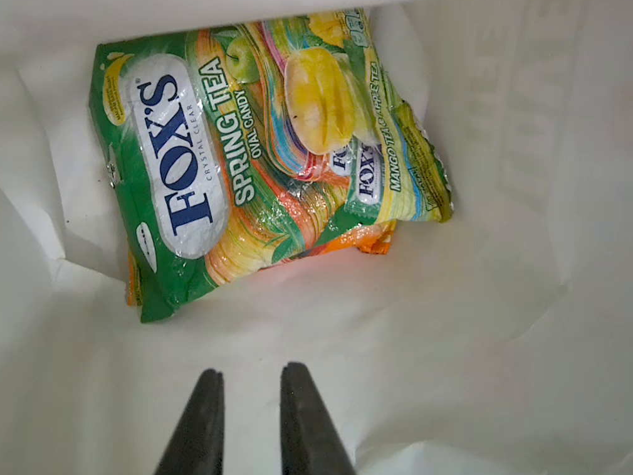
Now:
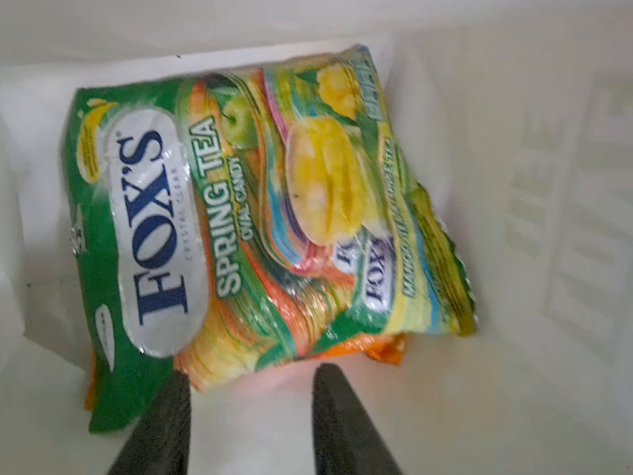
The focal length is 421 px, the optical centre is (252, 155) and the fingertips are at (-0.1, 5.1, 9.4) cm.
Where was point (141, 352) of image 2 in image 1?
[177, 256]
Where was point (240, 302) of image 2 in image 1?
[255, 207]
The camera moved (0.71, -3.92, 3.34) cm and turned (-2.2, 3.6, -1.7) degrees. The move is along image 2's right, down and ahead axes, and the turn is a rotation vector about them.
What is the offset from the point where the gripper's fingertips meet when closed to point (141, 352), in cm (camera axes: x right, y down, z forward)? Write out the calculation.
In image 1: (177, 256)
Lens distortion: small
Corrected for the turn = (177, 256) rotated by (2.2, -3.6, 1.7) degrees = (147, 238)
Parallax in y = 238 - 352 = -114 px
Pixels from centre = 238 - 155 = 83 px
Depth = (focal length * move down - pixels from centre * move ahead) / parallax = (421 * (-3.92) - 83 * 3.34) / (-114) = (-1650.32 - 277.22) / (-114) = -1927.54 / (-114) = 16.9 cm
Right of the camera ≈ -4.5 cm
Down from the camera ≈ 7.4 cm
From the fingertips = (right, down, depth) - fingertips = (-4.5, 7.4, 16.9) - (-0.1, 5.1, 9.4) = (-4.4, 2.3, 7.5) cm
Is that point where the fingertips would close? no
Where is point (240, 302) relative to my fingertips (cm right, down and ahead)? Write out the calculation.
In image 1: (255, 207)
Lens distortion: small
Corrected for the turn = (255, 207) rotated by (2.2, -3.6, 1.7) degrees = (227, 190)
Parallax in y = 190 - 302 = -112 px
Pixels from centre = 190 - 155 = 35 px
Depth = (focal length * move down - pixels from centre * move ahead) / parallax = (421 * (-3.92) - 35 * 3.34) / (-112) = (-1650.32 - 116.9) / (-112) = -1767.22 / (-112) = 15.8 cm
Right of the camera ≈ -0.4 cm
Down from the camera ≈ 5.2 cm
From the fingertips = (right, down, depth) - fingertips = (-0.4, 5.2, 15.8) - (-0.1, 5.1, 9.4) = (-0.3, 0.1, 6.4) cm
Is that point where the fingertips would close? no
